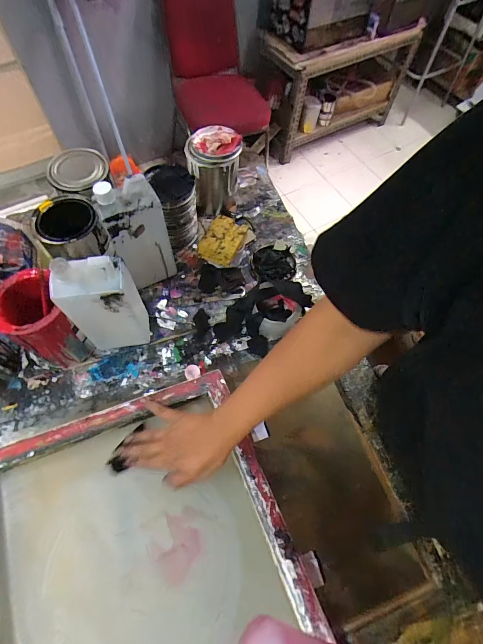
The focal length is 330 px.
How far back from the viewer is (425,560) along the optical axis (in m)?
0.50

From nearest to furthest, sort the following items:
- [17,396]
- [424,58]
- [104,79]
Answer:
[17,396] < [104,79] < [424,58]

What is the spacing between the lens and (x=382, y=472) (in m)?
0.55

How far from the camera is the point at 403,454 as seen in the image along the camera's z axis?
54.9 centimetres

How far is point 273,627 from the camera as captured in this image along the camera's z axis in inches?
11.56

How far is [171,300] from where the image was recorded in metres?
0.65

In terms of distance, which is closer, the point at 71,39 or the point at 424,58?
the point at 71,39

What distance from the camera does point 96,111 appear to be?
5.212 feet

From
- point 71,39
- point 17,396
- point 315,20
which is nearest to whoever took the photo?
point 17,396

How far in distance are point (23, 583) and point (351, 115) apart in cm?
254.5

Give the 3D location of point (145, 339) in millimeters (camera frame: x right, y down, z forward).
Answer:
(-176, 33, 600)

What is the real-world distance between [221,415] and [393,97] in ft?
8.76

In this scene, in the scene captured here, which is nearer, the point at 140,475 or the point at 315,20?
the point at 140,475

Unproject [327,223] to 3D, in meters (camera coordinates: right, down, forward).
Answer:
(0.578, -0.667, 2.222)

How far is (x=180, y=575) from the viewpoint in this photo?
1.504 ft

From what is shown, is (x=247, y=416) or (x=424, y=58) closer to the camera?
(x=247, y=416)

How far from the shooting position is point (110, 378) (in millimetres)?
592

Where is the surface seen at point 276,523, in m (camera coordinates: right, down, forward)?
(0.050, 0.291, 0.477)

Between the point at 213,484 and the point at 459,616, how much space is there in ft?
1.26

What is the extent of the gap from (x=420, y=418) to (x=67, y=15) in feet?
5.82

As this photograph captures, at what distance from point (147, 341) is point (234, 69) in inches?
53.94

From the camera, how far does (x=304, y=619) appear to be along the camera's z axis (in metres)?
0.43

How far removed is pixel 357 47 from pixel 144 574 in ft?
8.13
